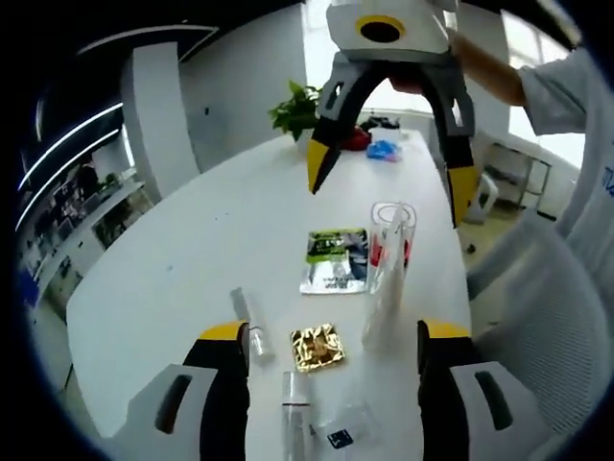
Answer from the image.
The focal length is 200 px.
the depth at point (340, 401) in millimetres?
174

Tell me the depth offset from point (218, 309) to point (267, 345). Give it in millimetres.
-45

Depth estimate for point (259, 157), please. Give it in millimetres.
1007

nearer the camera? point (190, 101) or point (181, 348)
point (181, 348)

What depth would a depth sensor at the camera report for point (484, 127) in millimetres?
1436

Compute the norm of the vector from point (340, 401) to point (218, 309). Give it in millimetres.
231

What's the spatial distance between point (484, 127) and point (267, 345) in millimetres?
2504

